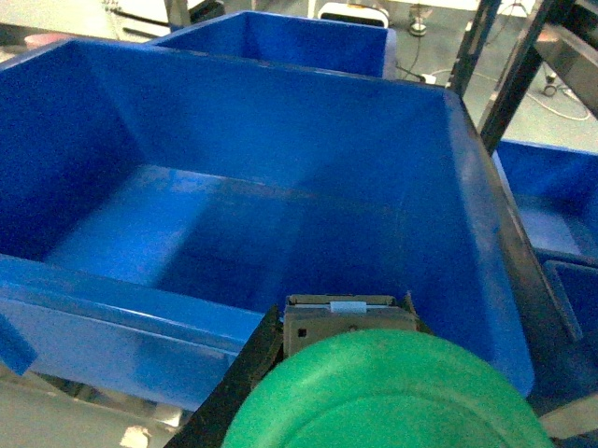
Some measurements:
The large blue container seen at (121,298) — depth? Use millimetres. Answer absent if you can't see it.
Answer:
Measured from the camera, the large blue container seen at (121,298) is 179 millimetres away.
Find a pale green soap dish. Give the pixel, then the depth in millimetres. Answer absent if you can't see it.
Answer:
absent
